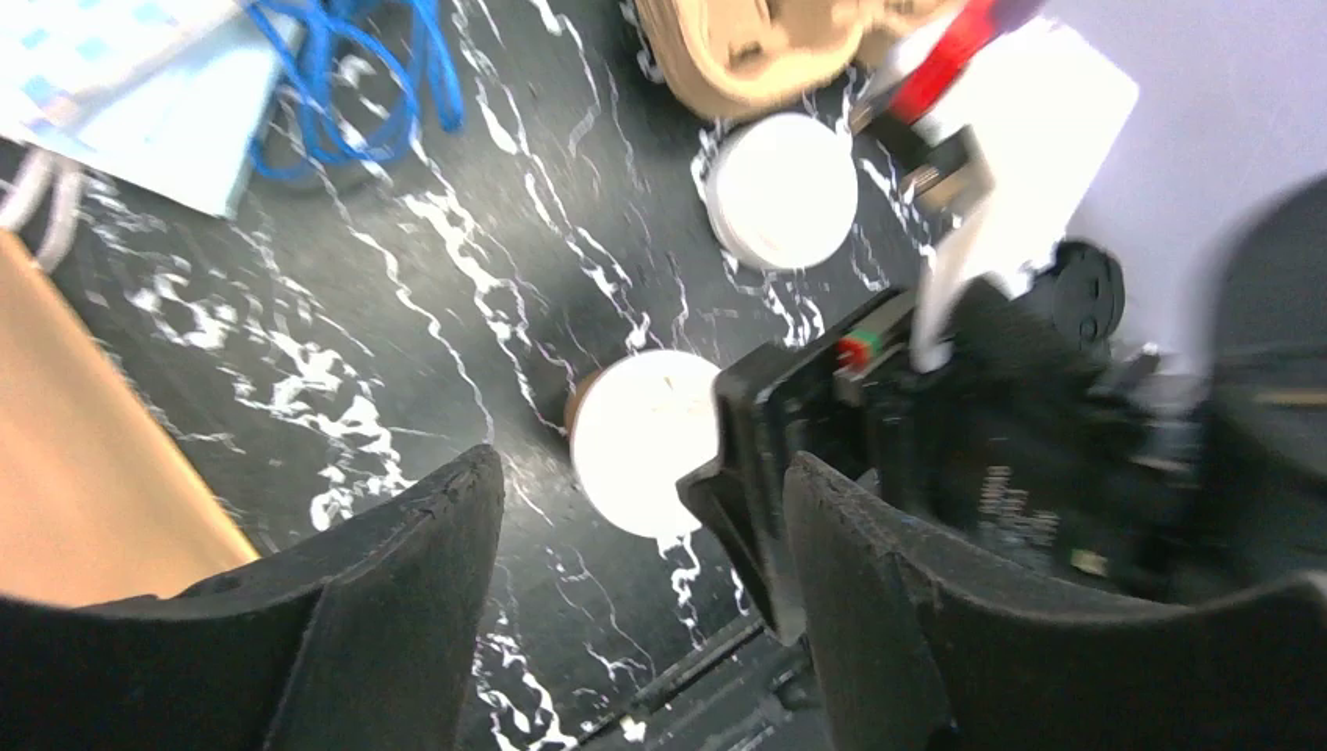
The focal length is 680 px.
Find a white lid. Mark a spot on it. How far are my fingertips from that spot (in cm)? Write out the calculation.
Where the fingertips would meet: at (640, 462), depth ≈ 14.9 cm
White lid: at (781, 186), depth ≈ 39.2 cm
Forward = object depth - fingertip depth = 39.2 - 14.9 = 24.3 cm
Right of the fingertips ≈ 7.8 cm
Down from the fingertips ≈ -13.1 cm
Distance = √(forward² + right² + down²) = √(24.3² + 7.8² + (-13.1)²) = 28.7 cm
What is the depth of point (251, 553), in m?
0.348
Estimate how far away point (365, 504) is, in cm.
36.8
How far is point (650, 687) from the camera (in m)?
0.436
